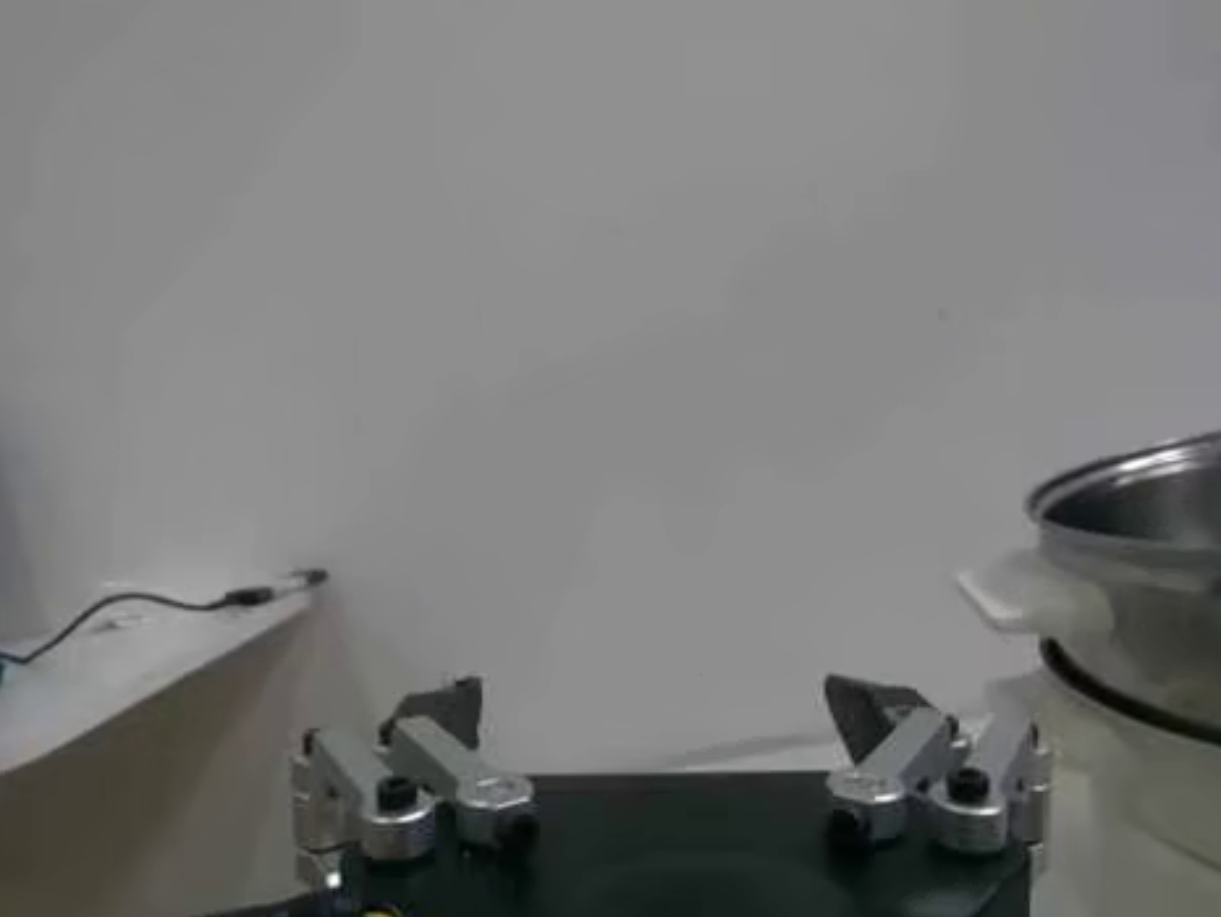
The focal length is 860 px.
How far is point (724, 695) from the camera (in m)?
0.71
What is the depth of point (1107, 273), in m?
0.64
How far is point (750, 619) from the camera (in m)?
0.70
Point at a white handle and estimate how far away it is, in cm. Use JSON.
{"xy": [1031, 601], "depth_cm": 35.7}
